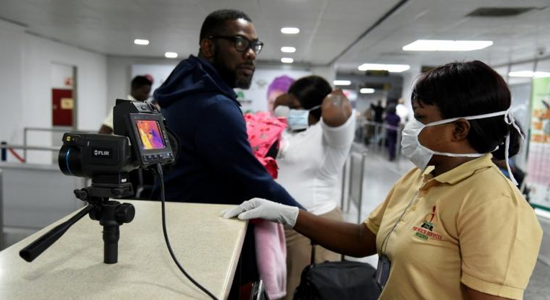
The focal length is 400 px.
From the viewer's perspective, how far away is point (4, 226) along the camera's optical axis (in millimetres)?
3949

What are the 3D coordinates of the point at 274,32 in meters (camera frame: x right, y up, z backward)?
(-0.01, 2.00, -6.82)

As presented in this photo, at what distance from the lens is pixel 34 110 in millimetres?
7561

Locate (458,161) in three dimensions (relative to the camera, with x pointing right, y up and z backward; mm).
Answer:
(549, -33, -1195)

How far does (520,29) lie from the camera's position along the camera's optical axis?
569 cm

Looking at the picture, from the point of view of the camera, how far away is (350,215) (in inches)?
224

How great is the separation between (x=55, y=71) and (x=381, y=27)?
958 centimetres

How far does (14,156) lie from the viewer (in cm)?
652

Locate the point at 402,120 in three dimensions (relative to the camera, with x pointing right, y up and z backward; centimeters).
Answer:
(422, 99, -1319)

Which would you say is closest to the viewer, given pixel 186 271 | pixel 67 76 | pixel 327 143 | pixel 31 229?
pixel 186 271

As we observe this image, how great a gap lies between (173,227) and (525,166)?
20.3ft

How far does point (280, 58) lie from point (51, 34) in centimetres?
532

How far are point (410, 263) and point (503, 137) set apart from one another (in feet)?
1.51

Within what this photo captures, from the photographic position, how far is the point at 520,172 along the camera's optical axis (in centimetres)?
510

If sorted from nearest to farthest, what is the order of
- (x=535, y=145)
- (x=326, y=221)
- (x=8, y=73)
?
1. (x=326, y=221)
2. (x=535, y=145)
3. (x=8, y=73)

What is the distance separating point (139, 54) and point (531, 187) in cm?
928

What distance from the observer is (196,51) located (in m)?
9.28

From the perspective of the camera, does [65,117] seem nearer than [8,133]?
No

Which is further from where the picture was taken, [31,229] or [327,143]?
[31,229]

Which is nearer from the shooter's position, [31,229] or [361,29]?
[31,229]

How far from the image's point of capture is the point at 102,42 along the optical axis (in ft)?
28.3

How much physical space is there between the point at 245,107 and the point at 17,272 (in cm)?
1055

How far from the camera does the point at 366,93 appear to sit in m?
21.2
